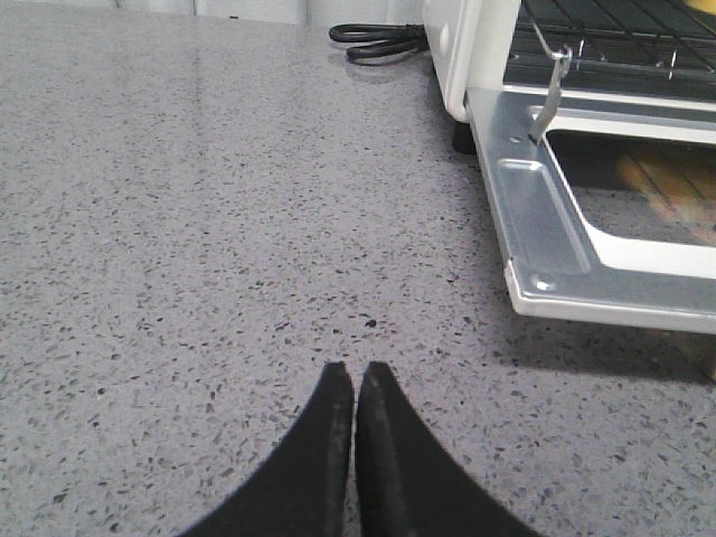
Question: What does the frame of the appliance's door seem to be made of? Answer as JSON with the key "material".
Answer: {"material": "metal"}

Question: Where along the depth axis is the spot at (651, 213), counting from the camera (inches)?
Answer: 10.9

Question: depth from camera for the open door at pixel (543, 241)
I need it in inches.
Answer: 7.3

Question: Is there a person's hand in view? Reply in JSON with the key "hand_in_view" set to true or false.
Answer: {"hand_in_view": false}

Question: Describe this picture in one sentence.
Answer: A speckled grey countertop with a toaster-oven-like appliance at the right, its door folded down, a coiled black cord at the back, and dark gripper fingers at the bottom.

